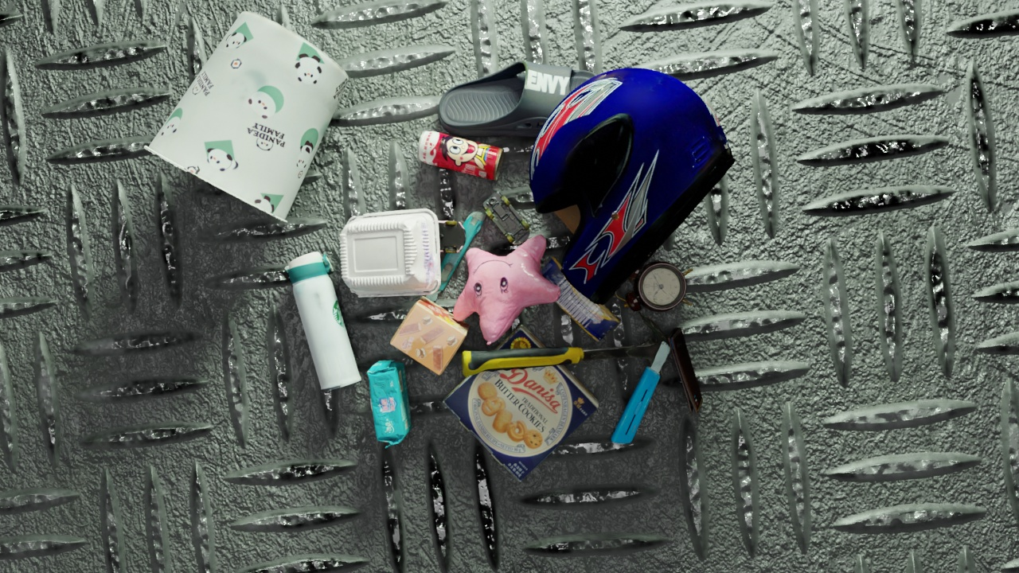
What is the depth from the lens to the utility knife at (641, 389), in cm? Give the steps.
Edge pixels: (668, 345), (618, 444)
True size across the line of sight ~ 17.5 cm
Size in pixels = sqrt((668 - 618)**2 + (444 - 345)**2) = 111 px
Focal length ~ 730 px
Distance from the camera = focal length * true size / size in pixels = 730 * 17.5 / 111 = 115.1 cm
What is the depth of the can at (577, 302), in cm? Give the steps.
Edge pixels: (543, 261), (613, 328)
True size across the line of sight ~ 15.5 cm
Size in pixels = sqrt((613 - 543)**2 + (328 - 261)**2) = 97 px
Distance from the camera = focal length * true size / size in pixels = 730 * 15.5 / 97 = 116.6 cm
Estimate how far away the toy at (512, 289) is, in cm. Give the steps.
Edge pixels: (543, 236), (487, 344)
True size across the line of sight ~ 18.7 cm
Size in pixels = sqrt((543 - 487)**2 + (344 - 236)**2) = 122 px
Distance from the camera = focal length * true size / size in pixels = 730 * 18.7 / 122 = 111.9 cm
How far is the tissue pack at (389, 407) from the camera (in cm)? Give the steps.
Edge pixels: (383, 360), (395, 445)
True size across the line of sight ~ 13.8 cm
Size in pixels = sqrt((395 - 383)**2 + (445 - 360)**2) = 86 px
Distance from the camera = focal length * true size / size in pixels = 730 * 13.8 / 86 = 117.1 cm
